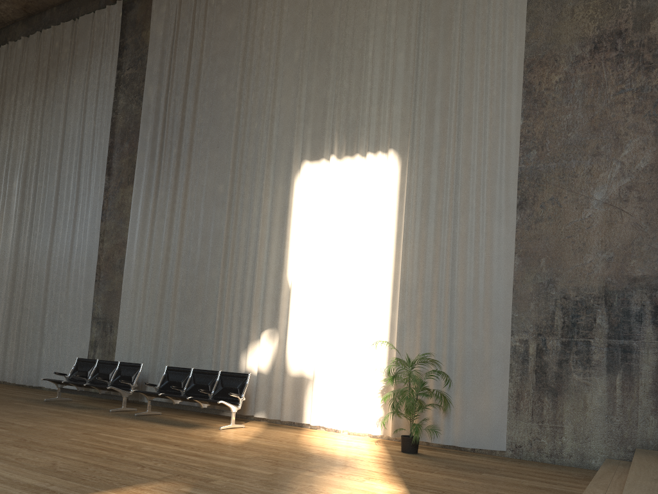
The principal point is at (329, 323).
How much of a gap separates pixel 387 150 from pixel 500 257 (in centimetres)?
255

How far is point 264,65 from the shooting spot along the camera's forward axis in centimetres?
1020

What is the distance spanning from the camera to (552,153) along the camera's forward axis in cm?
770

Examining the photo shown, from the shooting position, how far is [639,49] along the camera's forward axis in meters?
7.28

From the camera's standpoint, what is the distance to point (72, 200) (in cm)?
1261

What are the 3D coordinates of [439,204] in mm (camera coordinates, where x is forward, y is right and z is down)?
(8269, 1614, -1735)

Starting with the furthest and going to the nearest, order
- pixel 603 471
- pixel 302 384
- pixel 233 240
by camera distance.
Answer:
pixel 233 240, pixel 302 384, pixel 603 471

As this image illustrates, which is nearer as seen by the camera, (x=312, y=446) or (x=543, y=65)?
(x=312, y=446)

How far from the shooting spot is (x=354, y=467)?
6021 millimetres

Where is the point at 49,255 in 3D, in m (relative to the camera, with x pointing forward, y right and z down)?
(12.76, -6.32, -1.54)

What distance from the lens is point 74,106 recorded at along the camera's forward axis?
12.9 meters

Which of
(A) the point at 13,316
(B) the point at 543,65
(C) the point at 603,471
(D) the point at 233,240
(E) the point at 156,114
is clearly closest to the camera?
(C) the point at 603,471

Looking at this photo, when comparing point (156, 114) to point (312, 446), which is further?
point (156, 114)

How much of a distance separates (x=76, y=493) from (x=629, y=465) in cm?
588

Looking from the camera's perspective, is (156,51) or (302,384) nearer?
(302,384)

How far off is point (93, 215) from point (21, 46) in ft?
18.6

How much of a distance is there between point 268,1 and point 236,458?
8.46 meters

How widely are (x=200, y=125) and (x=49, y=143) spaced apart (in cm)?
476

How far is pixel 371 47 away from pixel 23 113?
9543 millimetres

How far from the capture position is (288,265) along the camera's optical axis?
31.3 feet

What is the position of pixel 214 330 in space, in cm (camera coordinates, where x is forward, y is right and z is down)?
(1024, -208, 14)

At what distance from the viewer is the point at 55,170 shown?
13.1 meters

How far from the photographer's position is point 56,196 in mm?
12893
